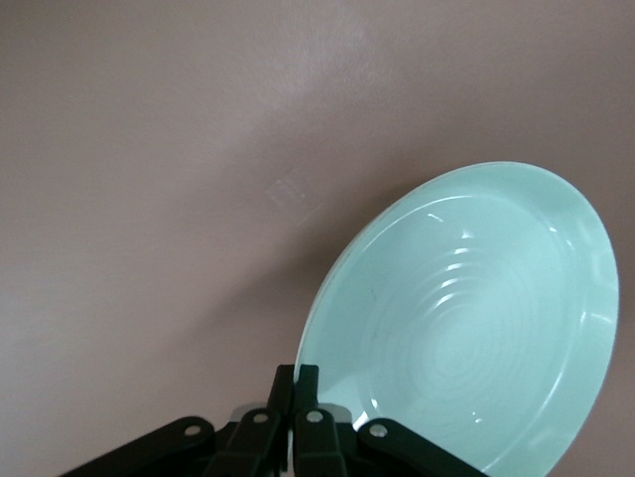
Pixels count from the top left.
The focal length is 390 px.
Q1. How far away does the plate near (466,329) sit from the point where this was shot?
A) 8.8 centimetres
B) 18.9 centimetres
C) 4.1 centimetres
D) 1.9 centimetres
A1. B)

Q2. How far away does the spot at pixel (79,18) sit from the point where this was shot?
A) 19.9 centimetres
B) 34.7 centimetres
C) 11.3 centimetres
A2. A)

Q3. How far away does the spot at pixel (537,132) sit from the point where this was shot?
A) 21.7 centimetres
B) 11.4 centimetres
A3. A)

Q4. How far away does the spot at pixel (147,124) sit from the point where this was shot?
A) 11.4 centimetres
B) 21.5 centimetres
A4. B)

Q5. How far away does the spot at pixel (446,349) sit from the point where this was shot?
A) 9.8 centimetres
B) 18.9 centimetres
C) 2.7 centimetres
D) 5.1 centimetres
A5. B)

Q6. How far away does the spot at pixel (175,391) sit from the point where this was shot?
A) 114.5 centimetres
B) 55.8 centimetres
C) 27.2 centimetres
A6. C)

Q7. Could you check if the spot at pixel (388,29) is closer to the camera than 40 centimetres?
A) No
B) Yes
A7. B)

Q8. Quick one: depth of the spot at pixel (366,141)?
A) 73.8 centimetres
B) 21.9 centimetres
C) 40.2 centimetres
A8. B)

